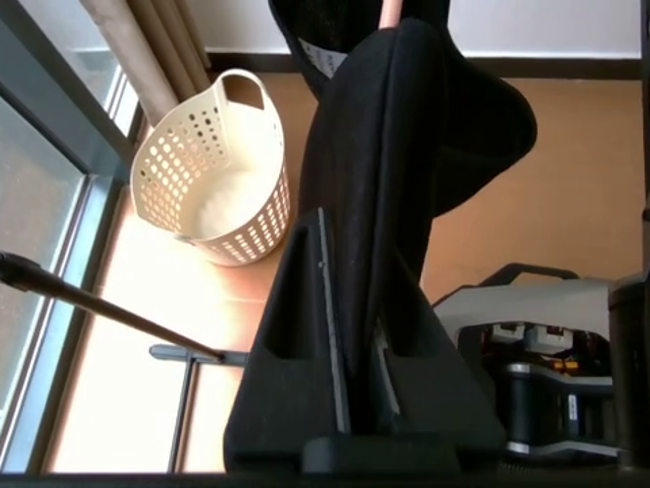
Say whether the spot at pixel (3, 454) is located less than 51 centimetres from the camera that shot this.
Answer: No
Identify whichever of the spot at pixel (587, 111) and the spot at pixel (26, 225) lies farther from the camera. Answer in a sentence.
Answer: I'd go with the spot at pixel (587, 111).
How far does the camera sit from the spot at pixel (542, 292)? Tell me briefly.
Answer: Looks like 97.7 centimetres.
Of the spot at pixel (146, 441) and the spot at pixel (138, 129), which lies nearer to the camera? Answer in a sentence.
Answer: I'd say the spot at pixel (146, 441).
Work out how far the spot at pixel (597, 119) is from the camera's viewpoint. Tell me briefly.
Answer: 141.7 centimetres from the camera.
Distance of the spot at pixel (26, 225) relative to the spot at pixel (138, 129)? Tell me briefly.
Answer: About 54.0 centimetres.
